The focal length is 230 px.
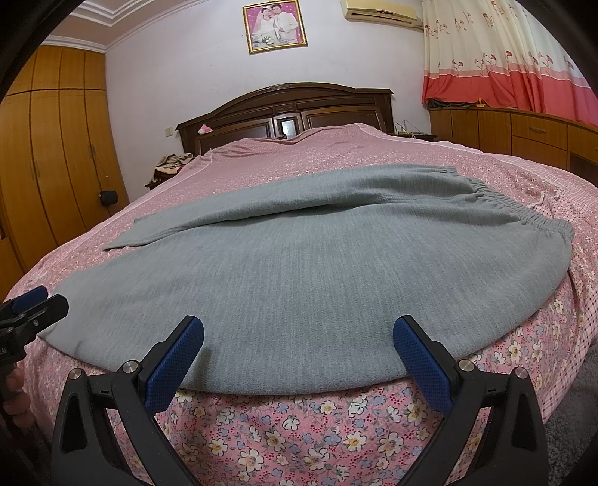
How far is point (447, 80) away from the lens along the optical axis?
58.81 inches

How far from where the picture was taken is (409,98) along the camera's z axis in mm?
1904

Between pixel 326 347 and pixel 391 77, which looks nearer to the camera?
pixel 326 347

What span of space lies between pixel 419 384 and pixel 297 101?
2.367 meters

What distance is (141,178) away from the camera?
2.193 m

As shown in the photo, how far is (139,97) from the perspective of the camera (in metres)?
1.720

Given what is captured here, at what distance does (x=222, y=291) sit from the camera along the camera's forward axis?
0.541 ft

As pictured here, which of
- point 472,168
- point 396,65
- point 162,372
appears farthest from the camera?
point 396,65

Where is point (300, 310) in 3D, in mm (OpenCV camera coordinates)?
(-1, 37, 138)

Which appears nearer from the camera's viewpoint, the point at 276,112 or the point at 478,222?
the point at 478,222

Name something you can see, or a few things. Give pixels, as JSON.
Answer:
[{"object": "waistband", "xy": [514, 205]}]

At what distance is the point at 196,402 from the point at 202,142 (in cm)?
240.5

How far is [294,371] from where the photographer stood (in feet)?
0.339

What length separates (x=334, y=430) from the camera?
0.077m

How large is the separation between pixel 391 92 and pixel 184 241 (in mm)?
2509

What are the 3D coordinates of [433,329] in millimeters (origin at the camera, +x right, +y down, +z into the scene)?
(72, 43, 105)

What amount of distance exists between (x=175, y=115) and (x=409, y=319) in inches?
107.67

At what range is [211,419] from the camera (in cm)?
8.9
